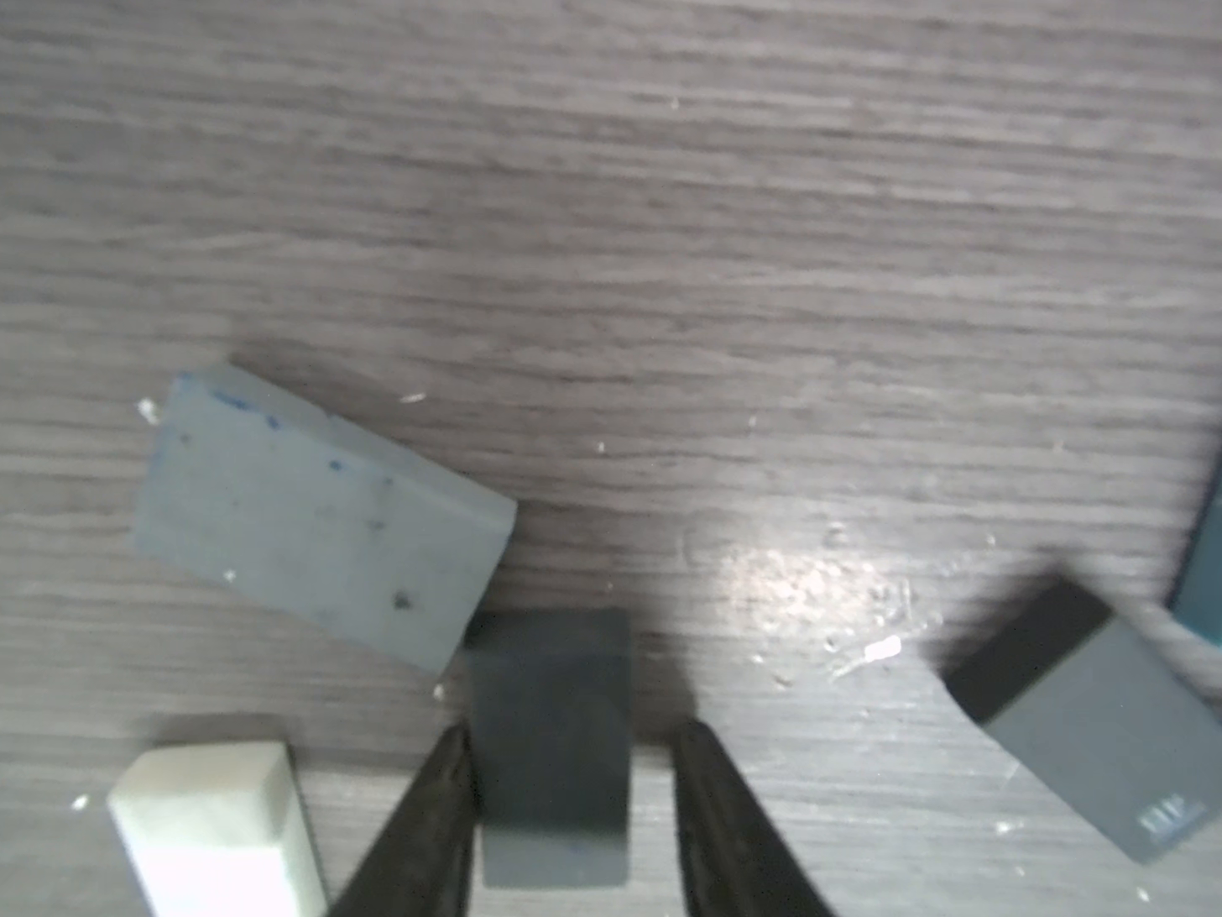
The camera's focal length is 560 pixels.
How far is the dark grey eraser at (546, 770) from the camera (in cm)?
8.3
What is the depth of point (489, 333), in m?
0.074
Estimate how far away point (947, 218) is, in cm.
7.0
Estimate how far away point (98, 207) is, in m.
0.068
